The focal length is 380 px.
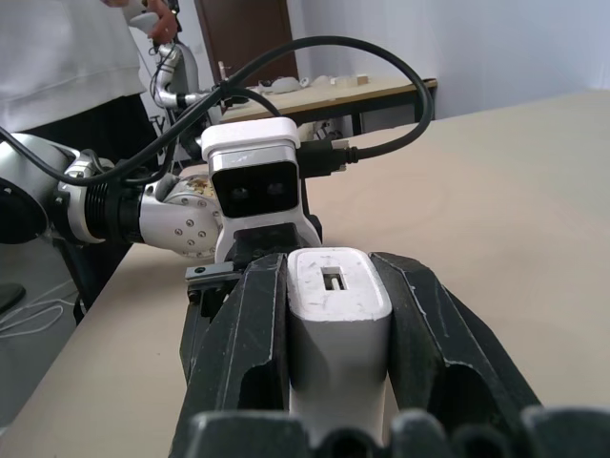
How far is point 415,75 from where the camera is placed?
0.774 ft

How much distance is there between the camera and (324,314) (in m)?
0.07

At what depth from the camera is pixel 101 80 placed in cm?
85.0

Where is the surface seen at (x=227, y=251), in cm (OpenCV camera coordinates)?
(-4.2, 1.3, 21.9)

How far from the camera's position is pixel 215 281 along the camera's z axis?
7.41 inches

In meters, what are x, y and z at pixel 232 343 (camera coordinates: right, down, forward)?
(-0.011, 0.019, 0.062)

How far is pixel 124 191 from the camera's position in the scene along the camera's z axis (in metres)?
0.27

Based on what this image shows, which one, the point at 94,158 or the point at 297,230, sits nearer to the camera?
the point at 297,230

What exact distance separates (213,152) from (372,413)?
133mm

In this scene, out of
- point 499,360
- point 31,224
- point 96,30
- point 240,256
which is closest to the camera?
point 499,360

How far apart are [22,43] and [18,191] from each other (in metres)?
0.69

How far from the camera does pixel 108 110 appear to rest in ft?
3.00

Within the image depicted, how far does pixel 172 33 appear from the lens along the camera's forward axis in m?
0.98

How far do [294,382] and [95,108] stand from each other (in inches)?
38.65

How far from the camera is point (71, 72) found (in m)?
0.80

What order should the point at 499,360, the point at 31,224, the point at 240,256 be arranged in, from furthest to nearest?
the point at 31,224
the point at 240,256
the point at 499,360

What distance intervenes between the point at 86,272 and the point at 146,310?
661 mm

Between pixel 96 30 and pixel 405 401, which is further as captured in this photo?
pixel 96 30

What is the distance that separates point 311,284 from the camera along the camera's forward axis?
0.277ft

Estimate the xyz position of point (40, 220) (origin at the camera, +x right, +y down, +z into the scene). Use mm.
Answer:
(-188, -5, 270)

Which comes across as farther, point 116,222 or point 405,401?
point 116,222

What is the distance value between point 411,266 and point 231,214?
0.14 metres
